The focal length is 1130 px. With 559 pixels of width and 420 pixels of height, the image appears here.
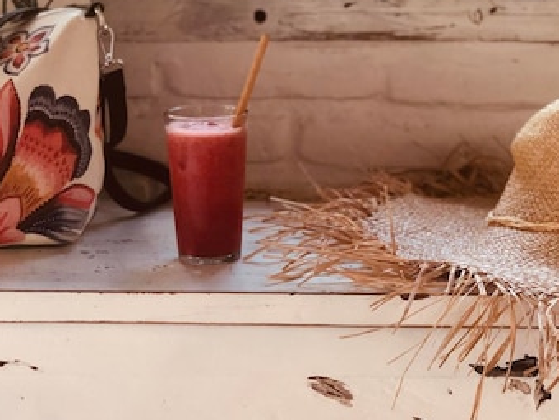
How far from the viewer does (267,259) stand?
103cm

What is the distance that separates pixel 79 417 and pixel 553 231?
0.45 meters

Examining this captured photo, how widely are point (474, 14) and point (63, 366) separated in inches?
24.2

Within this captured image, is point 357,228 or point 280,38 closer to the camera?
point 357,228

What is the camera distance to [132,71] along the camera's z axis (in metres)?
1.34

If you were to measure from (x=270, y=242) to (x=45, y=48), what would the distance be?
0.28 metres

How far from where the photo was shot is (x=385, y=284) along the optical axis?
36.5 inches

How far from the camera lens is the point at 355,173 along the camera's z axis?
1325 mm

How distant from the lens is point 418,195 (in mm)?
1222

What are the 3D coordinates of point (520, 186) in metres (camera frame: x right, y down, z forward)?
(0.23, -0.02, 1.06)

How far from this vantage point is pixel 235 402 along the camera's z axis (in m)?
0.97

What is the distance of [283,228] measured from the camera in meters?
1.11

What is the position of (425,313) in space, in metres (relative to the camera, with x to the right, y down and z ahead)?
(0.12, 0.08, 0.91)

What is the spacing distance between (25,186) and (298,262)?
0.90 feet

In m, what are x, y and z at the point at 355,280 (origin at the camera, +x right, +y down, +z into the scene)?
(0.06, 0.06, 0.94)

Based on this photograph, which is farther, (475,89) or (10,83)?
(475,89)

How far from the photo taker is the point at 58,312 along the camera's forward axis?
3.16 ft

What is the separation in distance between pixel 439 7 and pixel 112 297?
1.79 feet

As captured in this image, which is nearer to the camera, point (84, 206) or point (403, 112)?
point (84, 206)

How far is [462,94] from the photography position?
1294 millimetres

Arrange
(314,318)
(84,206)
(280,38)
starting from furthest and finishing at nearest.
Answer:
1. (280,38)
2. (84,206)
3. (314,318)

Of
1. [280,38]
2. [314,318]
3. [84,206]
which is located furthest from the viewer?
[280,38]

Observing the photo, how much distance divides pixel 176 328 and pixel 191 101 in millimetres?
447
